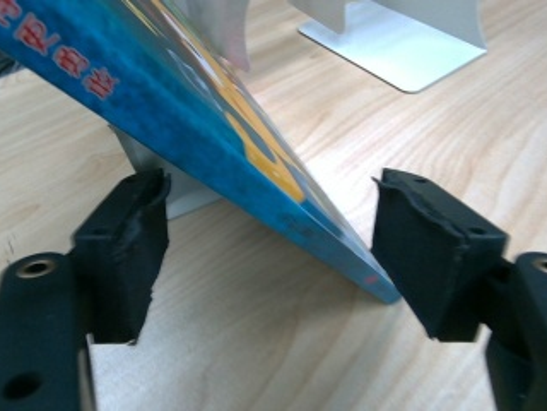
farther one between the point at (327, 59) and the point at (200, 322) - the point at (327, 59)
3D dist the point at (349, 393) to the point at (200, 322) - 74 mm
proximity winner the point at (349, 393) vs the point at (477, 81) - the point at (349, 393)
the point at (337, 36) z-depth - 331 mm
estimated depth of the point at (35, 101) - 305 mm
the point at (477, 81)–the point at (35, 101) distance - 357 mm
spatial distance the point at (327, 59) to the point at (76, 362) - 309 mm
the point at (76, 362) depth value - 50 mm
